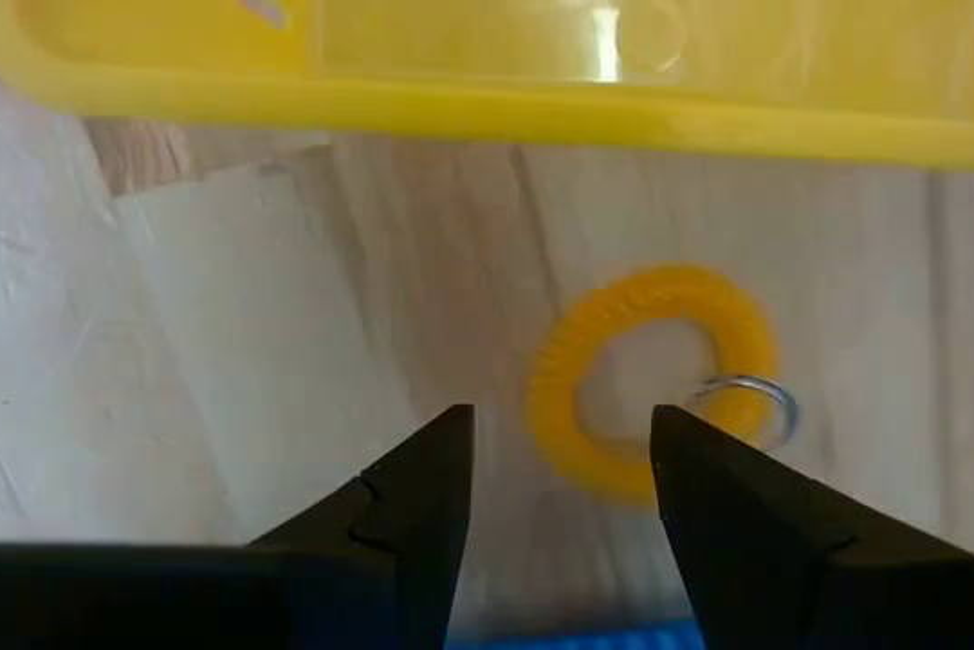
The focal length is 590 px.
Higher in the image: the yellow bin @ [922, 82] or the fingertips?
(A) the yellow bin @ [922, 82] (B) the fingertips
A
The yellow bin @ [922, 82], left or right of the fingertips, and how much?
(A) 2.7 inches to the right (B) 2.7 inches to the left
A
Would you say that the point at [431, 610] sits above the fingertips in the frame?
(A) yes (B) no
B
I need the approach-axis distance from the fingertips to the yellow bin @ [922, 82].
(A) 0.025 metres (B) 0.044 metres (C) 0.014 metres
A
